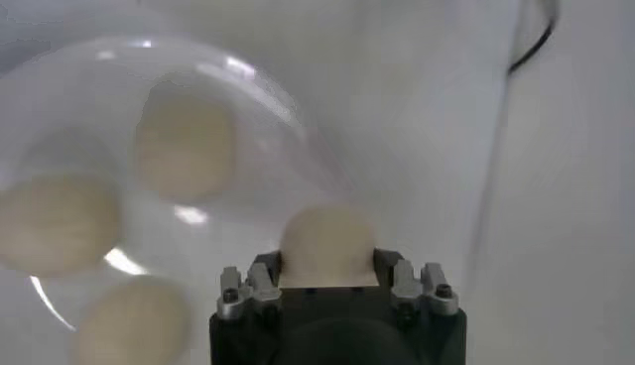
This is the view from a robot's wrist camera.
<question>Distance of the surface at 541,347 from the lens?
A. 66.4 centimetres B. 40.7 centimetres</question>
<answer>B. 40.7 centimetres</answer>
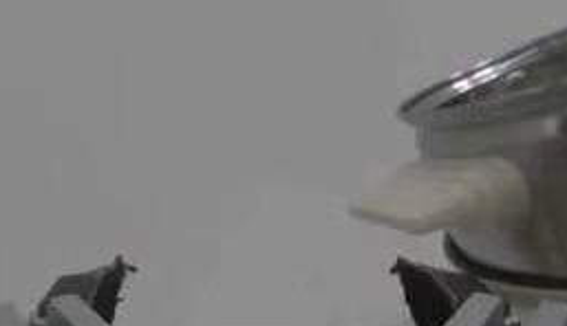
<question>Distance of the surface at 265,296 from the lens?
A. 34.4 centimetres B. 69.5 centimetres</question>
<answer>B. 69.5 centimetres</answer>
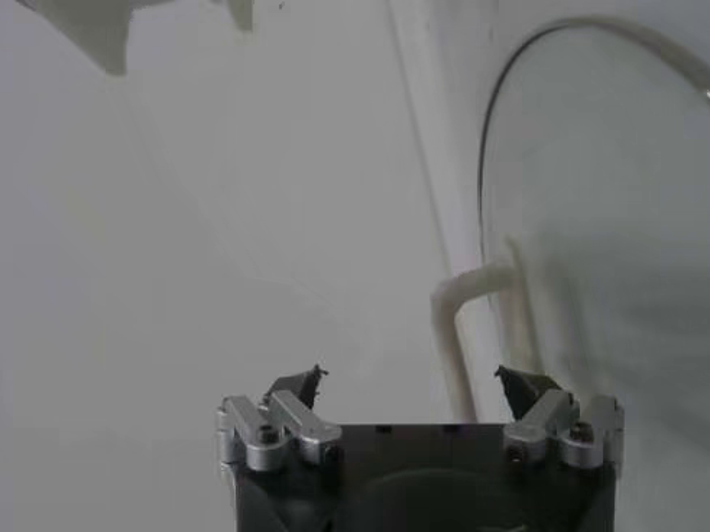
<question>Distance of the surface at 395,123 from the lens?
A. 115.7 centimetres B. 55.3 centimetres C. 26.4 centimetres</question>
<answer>B. 55.3 centimetres</answer>
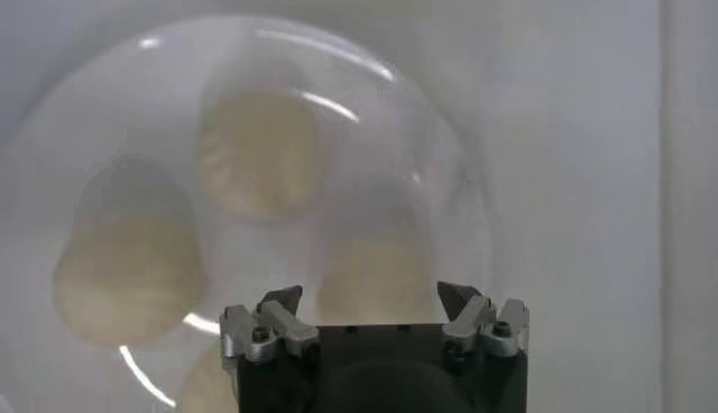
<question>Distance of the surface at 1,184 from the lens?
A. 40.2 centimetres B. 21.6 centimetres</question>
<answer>B. 21.6 centimetres</answer>
